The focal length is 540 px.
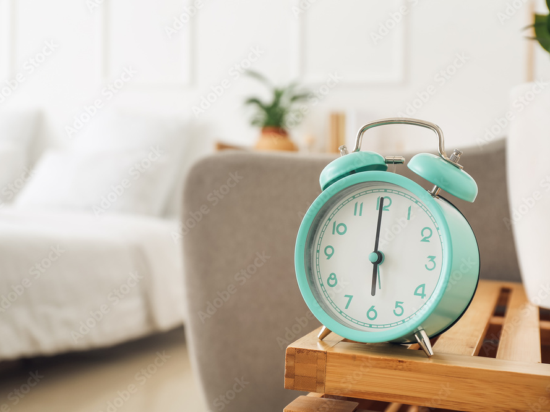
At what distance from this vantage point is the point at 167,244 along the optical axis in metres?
2.38

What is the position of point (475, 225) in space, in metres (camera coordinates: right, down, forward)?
(0.43, 0.04, 1.18)

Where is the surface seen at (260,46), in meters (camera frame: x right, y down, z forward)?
(-0.08, -0.89, 3.00)

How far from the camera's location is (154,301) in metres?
2.20

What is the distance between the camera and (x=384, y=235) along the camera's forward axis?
0.54 meters

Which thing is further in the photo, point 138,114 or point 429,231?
point 138,114

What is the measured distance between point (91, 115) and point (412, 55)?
6.29ft

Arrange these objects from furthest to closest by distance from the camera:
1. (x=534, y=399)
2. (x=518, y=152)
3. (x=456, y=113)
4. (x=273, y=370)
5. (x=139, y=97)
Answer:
(x=139, y=97), (x=456, y=113), (x=273, y=370), (x=518, y=152), (x=534, y=399)

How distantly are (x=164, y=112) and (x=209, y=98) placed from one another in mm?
296

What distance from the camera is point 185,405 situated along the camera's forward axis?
1.78 meters

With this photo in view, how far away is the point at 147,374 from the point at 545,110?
5.70 ft

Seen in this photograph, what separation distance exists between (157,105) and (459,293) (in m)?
2.90

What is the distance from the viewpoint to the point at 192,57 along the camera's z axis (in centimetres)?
312

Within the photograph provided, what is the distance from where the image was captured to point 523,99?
86 cm

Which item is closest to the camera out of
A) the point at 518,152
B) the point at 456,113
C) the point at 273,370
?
the point at 518,152

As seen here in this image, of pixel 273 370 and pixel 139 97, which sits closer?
pixel 273 370

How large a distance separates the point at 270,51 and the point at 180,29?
58 centimetres

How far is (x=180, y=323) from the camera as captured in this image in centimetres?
242

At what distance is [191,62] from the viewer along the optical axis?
3.12 metres

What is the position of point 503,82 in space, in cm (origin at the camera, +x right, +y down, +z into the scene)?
(108, -58, 258)

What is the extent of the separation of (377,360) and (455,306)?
9cm

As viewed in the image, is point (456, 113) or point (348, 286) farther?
point (456, 113)

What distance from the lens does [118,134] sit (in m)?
2.96
